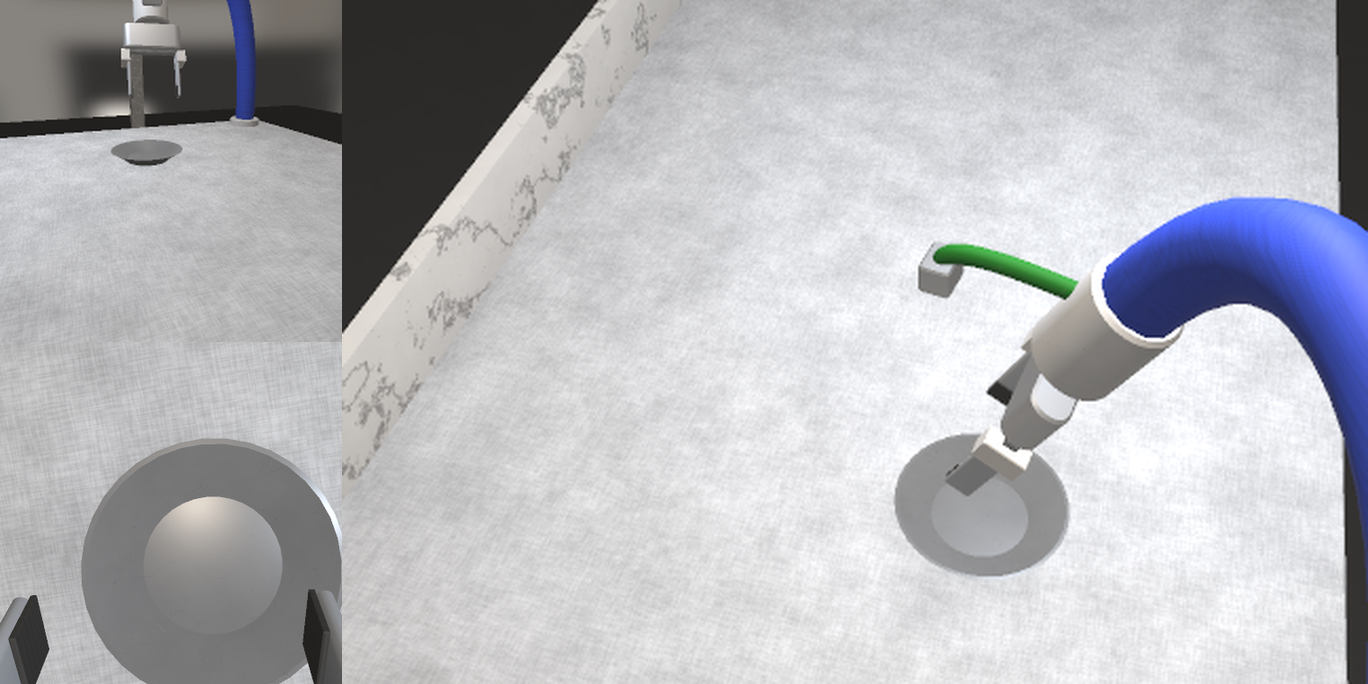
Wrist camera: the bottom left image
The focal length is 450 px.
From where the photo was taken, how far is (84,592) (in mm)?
253

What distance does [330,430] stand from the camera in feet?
0.858

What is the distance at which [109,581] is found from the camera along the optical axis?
259mm

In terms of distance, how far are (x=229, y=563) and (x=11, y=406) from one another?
157mm

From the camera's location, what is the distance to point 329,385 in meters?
0.260

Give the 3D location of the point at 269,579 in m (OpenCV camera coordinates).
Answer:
(0.058, 0.039, 0.265)

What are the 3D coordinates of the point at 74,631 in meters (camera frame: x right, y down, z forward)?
(-0.057, 0.071, 0.277)

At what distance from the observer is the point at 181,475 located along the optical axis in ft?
0.836

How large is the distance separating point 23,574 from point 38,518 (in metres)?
0.035

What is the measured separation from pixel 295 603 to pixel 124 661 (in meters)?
0.102

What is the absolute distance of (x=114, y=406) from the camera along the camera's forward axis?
266 millimetres

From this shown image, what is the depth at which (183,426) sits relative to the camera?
0.870ft

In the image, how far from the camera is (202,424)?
0.868ft

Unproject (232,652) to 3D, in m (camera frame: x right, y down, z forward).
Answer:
(0.036, 0.081, 0.264)

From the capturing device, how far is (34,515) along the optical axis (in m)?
0.273
